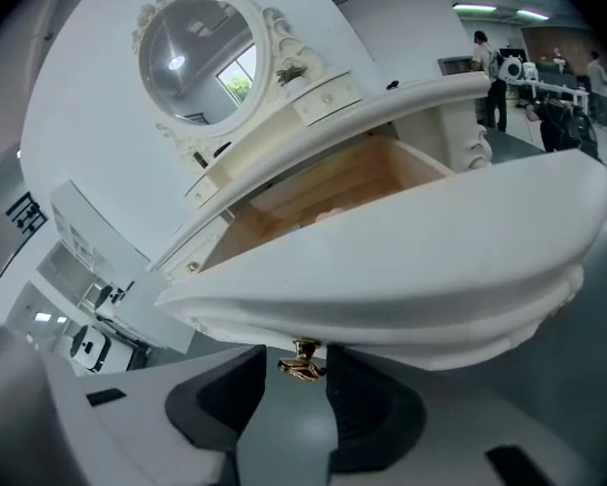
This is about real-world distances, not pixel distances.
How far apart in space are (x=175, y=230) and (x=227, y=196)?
37.29 inches

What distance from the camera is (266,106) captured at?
476 millimetres

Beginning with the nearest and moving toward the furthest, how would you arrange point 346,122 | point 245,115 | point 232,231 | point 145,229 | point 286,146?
point 346,122 < point 286,146 < point 232,231 < point 245,115 < point 145,229

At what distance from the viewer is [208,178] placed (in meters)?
0.557

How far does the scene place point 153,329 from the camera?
103.4 centimetres

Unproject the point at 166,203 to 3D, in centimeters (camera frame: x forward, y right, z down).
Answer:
(78.2, -76.7, -24.2)

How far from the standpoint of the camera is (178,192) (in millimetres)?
730

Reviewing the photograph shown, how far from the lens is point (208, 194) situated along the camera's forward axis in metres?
0.592

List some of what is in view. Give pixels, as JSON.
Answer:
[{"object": "gold knob", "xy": [302, 363]}]

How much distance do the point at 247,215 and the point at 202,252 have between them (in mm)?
168

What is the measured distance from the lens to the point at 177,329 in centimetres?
122.6

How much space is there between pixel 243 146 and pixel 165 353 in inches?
93.23

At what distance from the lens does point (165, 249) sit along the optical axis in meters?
0.388

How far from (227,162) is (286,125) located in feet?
0.896

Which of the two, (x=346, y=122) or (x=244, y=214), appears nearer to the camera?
(x=346, y=122)

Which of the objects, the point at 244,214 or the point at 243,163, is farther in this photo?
the point at 243,163

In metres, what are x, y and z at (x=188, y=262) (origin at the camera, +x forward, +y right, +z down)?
(0.415, -0.325, 0.049)

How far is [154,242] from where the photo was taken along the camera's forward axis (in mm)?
1042
